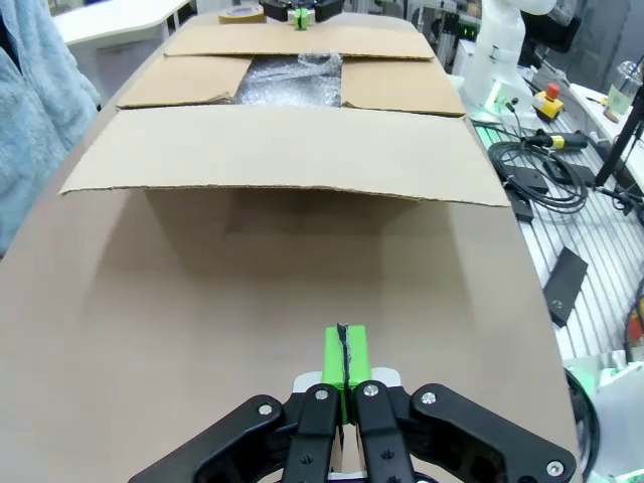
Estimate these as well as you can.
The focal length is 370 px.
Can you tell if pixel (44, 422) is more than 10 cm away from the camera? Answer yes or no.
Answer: yes
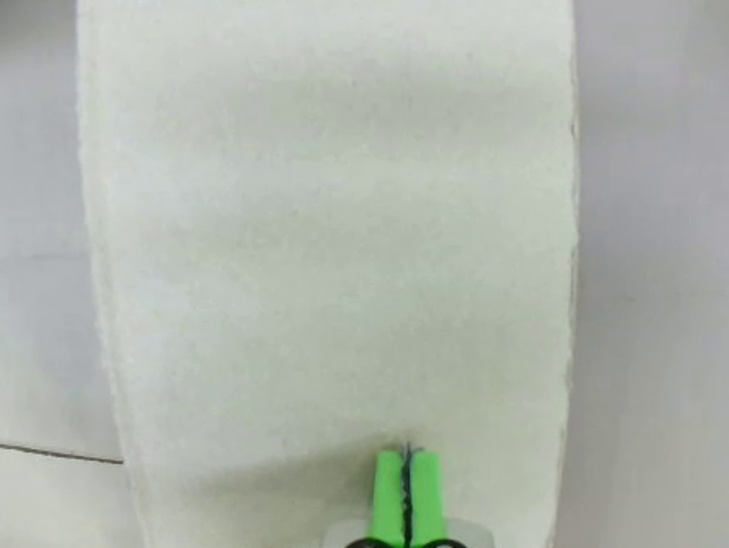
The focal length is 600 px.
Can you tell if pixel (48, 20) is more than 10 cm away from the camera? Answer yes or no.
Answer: yes
